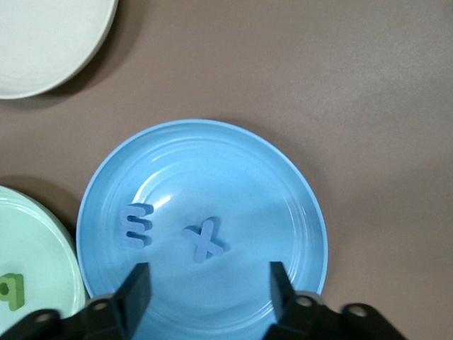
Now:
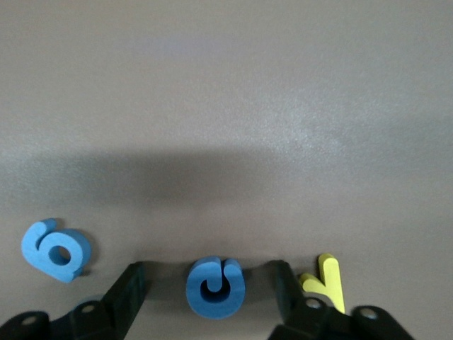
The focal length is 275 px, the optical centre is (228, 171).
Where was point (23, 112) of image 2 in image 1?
out of view
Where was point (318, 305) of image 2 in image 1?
on the gripper
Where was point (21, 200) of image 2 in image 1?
out of view
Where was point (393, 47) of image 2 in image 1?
out of view
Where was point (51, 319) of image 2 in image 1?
on the gripper
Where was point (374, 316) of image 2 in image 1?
on the gripper
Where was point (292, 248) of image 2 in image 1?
out of view
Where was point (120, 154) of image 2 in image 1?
out of view
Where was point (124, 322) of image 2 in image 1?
on the gripper
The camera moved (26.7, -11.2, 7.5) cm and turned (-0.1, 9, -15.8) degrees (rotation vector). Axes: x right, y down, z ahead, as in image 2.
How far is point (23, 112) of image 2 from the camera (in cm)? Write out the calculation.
Same point in image 1: out of view, so can't triangulate
Depth ~ 14.3 cm
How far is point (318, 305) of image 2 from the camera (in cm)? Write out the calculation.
Same point in image 1: it moves with the camera, so can't triangulate
Depth ~ 10.6 cm
